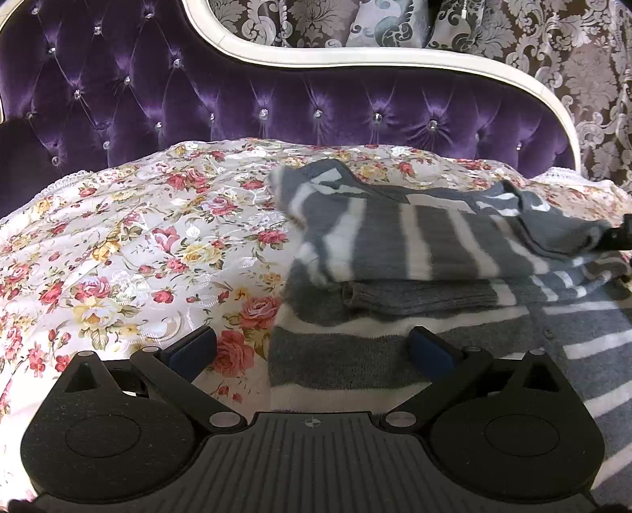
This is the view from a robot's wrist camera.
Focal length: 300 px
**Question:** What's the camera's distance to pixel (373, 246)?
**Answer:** Roughly 17.5 cm

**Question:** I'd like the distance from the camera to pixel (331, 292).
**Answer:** Roughly 15.1 cm

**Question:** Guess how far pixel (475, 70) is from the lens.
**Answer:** Roughly 38.1 cm

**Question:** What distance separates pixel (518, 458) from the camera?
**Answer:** Roughly 3.9 cm

